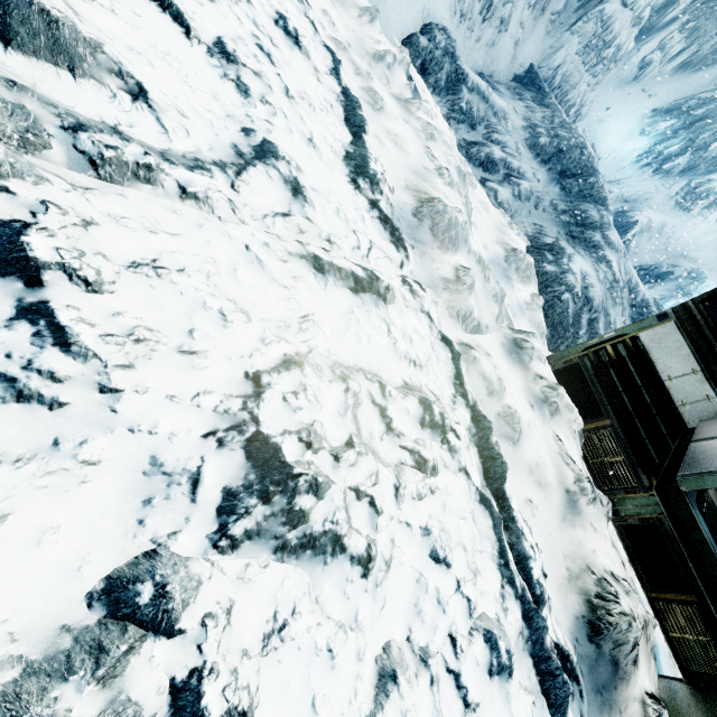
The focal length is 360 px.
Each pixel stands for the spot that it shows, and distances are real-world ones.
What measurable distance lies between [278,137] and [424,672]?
551cm

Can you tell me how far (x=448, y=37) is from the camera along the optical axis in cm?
1302

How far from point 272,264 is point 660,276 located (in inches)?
1039

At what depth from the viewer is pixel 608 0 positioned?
1773cm

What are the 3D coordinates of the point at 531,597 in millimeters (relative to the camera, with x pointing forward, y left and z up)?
(4438, -2142, -2961)

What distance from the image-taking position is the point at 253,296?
3047mm

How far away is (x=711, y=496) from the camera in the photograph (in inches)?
201

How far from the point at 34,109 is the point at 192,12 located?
294 centimetres

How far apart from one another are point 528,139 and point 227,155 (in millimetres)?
15532

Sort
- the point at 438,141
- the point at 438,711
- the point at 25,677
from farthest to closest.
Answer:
1. the point at 438,141
2. the point at 438,711
3. the point at 25,677

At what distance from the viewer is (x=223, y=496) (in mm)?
2074

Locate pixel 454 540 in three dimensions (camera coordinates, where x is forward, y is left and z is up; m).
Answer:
(3.78, -1.01, -1.92)

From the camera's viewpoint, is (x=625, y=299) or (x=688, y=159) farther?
(x=688, y=159)

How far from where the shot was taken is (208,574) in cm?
186

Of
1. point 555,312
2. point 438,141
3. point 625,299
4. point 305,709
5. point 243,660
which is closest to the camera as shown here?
point 243,660

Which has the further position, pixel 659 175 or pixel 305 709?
pixel 659 175

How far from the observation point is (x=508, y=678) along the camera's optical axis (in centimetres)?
342

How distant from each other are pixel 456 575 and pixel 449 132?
43.9 ft

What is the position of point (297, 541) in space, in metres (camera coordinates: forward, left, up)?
(2.31, 0.39, -1.18)

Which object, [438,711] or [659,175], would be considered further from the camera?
[659,175]

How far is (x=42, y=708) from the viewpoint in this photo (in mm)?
1226

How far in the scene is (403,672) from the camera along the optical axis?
8.26 feet

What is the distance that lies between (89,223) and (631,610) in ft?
26.1
